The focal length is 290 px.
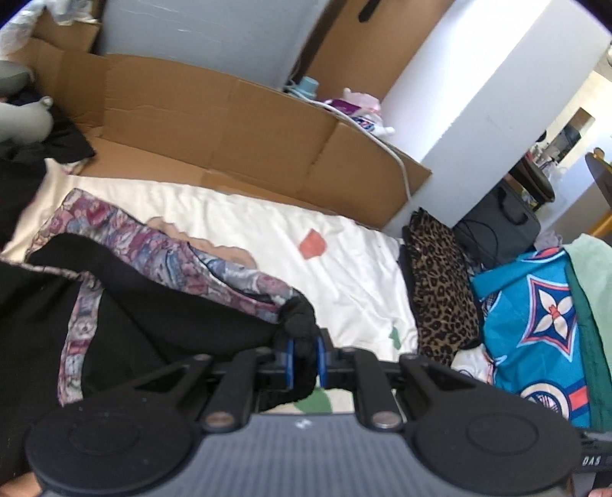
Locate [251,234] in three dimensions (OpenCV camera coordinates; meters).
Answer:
(-0.094, -0.053, 0.479)

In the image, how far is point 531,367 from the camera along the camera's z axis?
0.459 metres

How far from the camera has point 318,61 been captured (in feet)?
1.943

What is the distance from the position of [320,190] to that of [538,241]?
2.547 ft

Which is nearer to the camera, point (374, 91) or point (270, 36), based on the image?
point (270, 36)

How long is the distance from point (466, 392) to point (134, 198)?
0.493 m

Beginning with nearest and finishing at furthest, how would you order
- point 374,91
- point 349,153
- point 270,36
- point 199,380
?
point 199,380, point 270,36, point 349,153, point 374,91

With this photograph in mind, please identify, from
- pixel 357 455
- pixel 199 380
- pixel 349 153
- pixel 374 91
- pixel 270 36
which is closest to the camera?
pixel 357 455

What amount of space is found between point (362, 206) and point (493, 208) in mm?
458

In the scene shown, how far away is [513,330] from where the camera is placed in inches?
20.33

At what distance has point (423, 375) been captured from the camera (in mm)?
78

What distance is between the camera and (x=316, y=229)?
55.5cm

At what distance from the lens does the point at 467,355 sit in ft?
1.704

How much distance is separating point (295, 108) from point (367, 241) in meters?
0.305

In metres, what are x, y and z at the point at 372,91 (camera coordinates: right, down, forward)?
(0.183, -0.486, 0.677)

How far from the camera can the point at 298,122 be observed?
470 mm

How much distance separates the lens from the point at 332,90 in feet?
2.184

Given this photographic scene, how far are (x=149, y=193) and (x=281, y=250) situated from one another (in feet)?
0.827

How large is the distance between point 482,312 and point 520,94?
1.645ft

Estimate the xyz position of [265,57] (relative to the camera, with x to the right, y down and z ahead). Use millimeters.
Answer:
(-76, -382, 420)

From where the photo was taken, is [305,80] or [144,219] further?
[305,80]

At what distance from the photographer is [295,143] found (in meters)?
0.503

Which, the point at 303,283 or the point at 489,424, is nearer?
the point at 489,424
